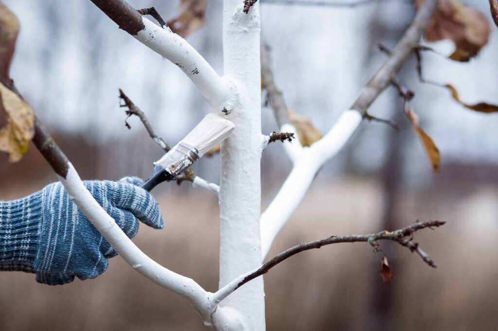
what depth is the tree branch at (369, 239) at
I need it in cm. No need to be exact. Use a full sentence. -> In this image, the depth of the tree branch at (369, 239) is roughly 58 centimetres.
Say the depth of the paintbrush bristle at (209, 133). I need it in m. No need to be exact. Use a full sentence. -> Along the camera's viewing axis, the paintbrush bristle at (209, 133) is 0.68 metres out.
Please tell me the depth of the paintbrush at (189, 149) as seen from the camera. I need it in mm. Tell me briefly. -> The paintbrush at (189, 149) is at a depth of 663 millimetres.
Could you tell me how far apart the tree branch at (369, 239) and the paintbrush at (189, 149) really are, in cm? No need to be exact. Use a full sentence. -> The segment joining the tree branch at (369, 239) and the paintbrush at (189, 149) has a length of 20 centimetres.
